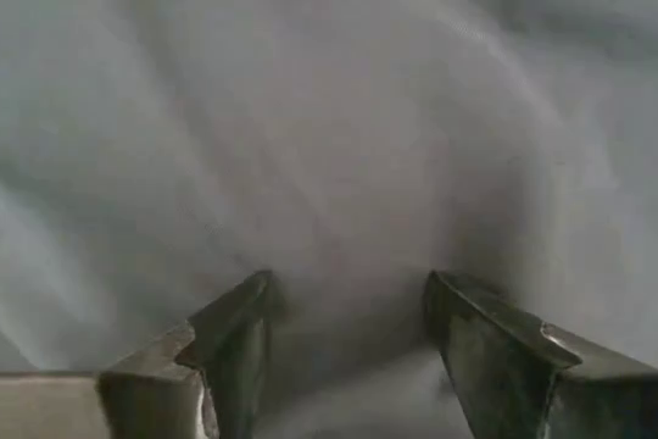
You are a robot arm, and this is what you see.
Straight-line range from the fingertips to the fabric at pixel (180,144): 0.061 m.
